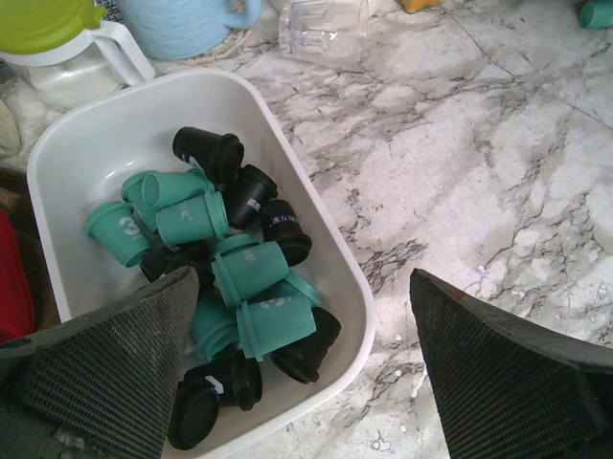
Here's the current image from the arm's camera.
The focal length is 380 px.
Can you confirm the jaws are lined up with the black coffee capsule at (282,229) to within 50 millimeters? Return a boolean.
false

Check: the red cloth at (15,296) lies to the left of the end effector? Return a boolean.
true

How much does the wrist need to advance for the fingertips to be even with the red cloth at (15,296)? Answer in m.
That'd be 0.036 meters.

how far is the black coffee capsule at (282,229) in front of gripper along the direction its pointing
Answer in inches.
I'd say 3.3 inches.

